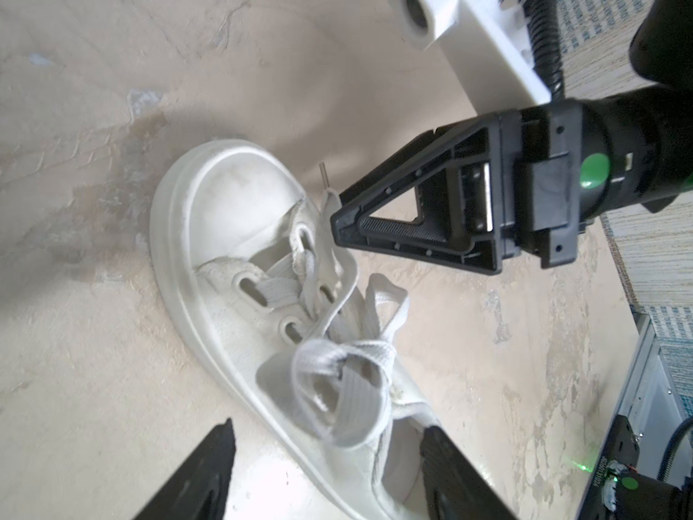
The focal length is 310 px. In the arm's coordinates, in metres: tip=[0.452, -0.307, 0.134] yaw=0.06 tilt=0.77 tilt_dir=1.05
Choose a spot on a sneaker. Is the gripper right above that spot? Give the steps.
Sneaker: pixel (276, 323)
Spot straight below the gripper: (237, 382)
Offset right in the picture ≈ 0.006 m
Offset up in the picture ≈ 0.035 m
Picture right, in the arm's axes = (cos(yaw), sin(yaw)) = (cos(0.06), sin(0.06)) = (0.998, 0.060)
Picture up, in the arm's axes = (-sin(yaw), cos(yaw)) = (-0.060, 0.998)
Move = offset right · picture right + offset up · picture up = 0.006 · (0.998, 0.060) + 0.035 · (-0.060, 0.998) = (0.004, 0.035) m
Target = tip + move = (0.452, -0.307) + (0.004, 0.035) = (0.456, -0.272) m
Distance to move = √(0.004² + 0.035²) = 0.035 m
Lined up (within 0.02 m)? 0.035 ≥ 0.02, so no
